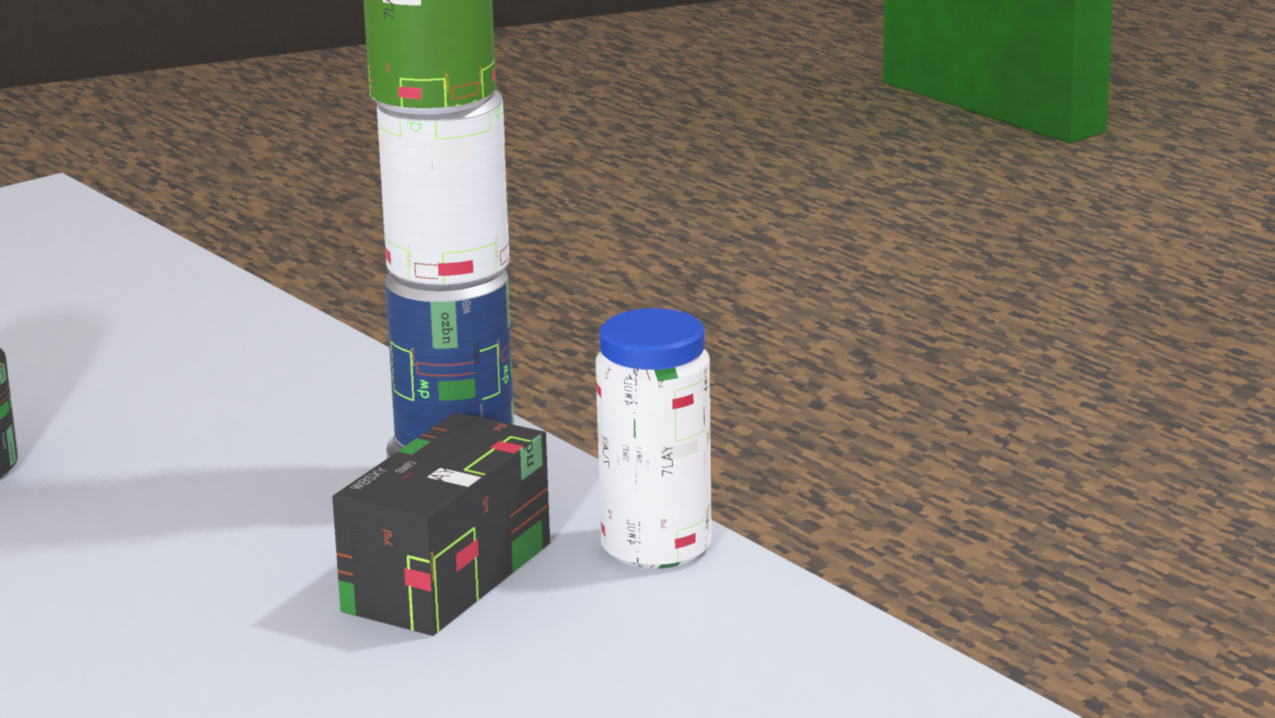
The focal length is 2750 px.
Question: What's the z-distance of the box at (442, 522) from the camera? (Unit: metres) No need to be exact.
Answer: 1.5 metres.

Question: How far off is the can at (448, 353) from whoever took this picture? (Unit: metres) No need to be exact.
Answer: 1.6 metres.

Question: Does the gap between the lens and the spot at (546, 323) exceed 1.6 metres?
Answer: Yes.

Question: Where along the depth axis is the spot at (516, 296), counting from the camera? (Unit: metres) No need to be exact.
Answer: 4.0 metres.

